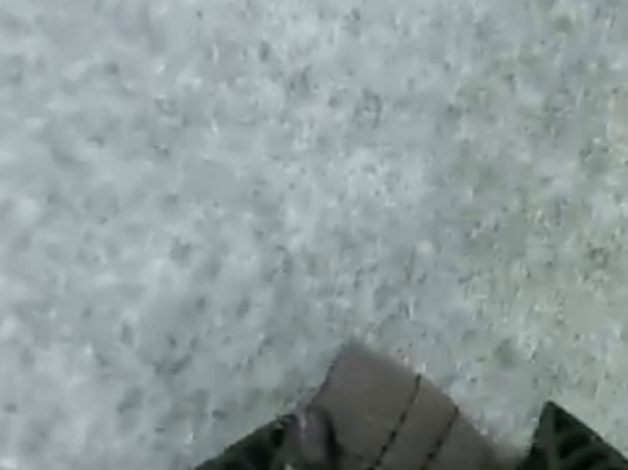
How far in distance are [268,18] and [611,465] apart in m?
0.080

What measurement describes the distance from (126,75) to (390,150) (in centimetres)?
4.0

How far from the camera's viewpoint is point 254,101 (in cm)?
13.4

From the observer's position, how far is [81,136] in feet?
0.413

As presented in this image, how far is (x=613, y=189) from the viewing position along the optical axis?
148mm

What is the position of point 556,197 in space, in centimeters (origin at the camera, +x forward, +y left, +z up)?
(14.5, -3.9, 0.6)

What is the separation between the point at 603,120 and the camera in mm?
149

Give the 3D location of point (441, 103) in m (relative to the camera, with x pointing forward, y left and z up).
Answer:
(0.142, -0.020, 0.021)

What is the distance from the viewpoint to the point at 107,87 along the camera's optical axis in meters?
0.128

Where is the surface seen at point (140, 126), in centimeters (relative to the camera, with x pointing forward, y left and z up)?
(12.8, 2.4, 1.5)

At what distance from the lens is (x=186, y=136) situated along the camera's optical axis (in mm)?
130

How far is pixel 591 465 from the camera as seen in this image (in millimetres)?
110

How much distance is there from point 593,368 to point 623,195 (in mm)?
30

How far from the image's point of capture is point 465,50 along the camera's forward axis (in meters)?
0.144

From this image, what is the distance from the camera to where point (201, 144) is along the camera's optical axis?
0.428 ft
